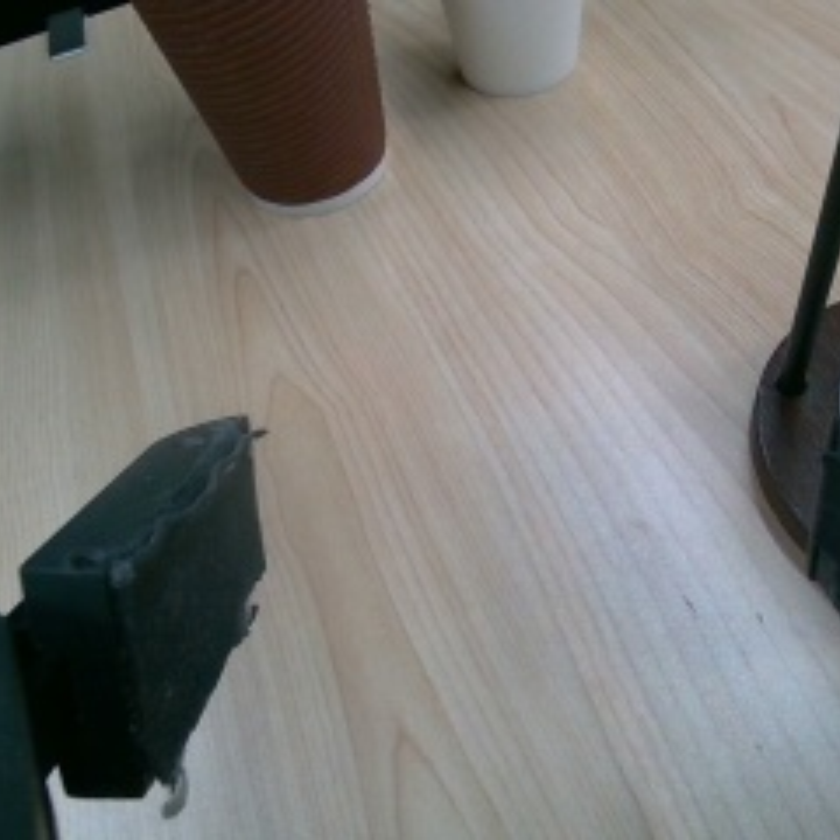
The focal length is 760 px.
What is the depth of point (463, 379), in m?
0.248
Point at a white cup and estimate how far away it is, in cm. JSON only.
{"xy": [516, 36], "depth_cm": 31.1}
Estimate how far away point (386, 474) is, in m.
0.231
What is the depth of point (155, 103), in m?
0.371
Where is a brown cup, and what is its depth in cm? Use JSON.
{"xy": [271, 61], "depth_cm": 25.1}
